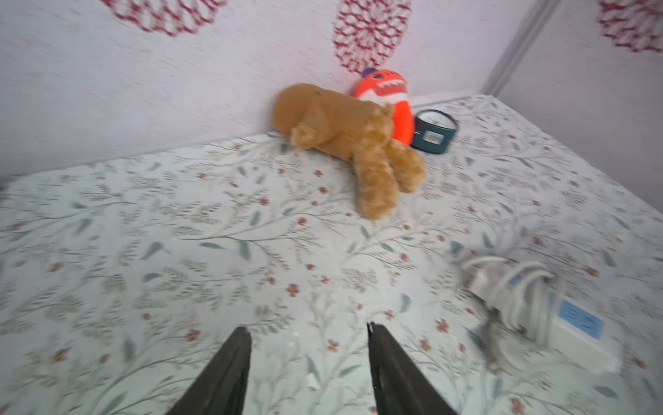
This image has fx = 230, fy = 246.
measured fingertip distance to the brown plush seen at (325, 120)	0.337m.
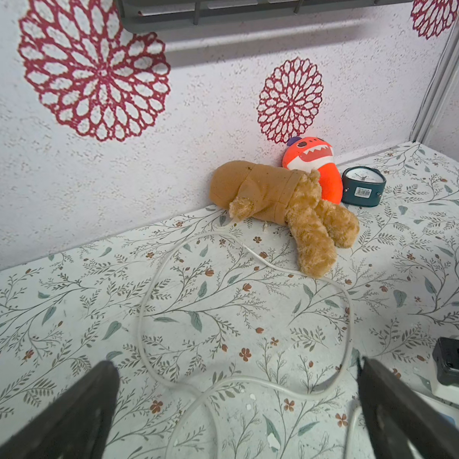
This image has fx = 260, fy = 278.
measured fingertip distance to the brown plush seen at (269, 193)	0.390m.
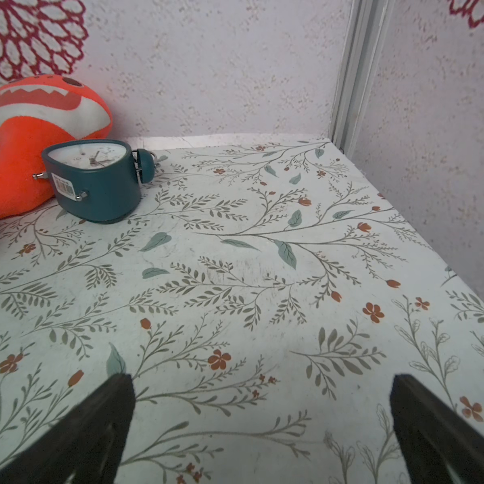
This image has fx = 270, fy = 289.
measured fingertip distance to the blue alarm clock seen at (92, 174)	0.259m.
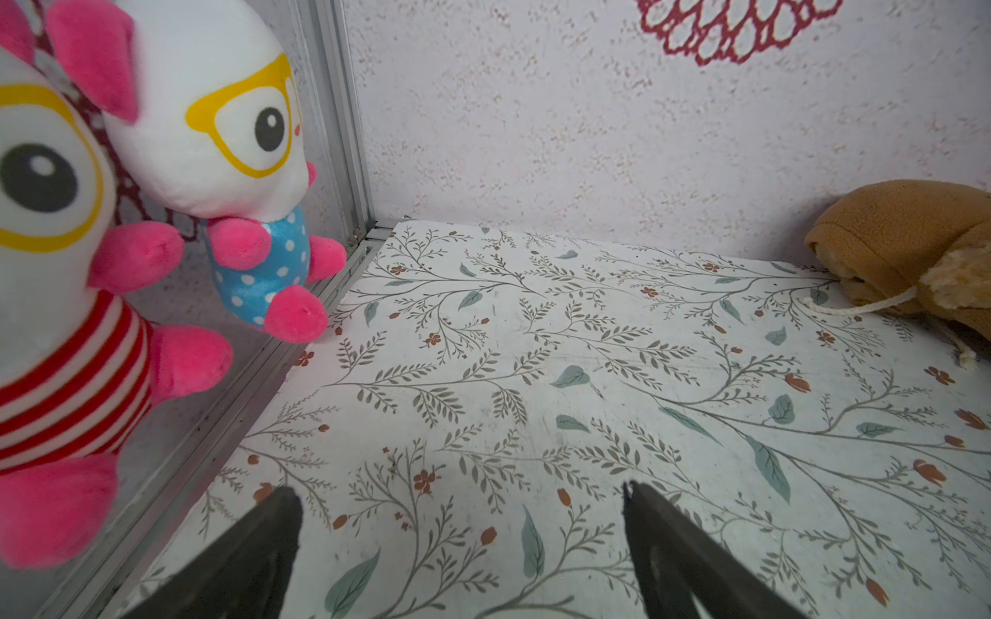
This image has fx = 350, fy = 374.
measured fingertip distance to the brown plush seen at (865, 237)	0.424m.
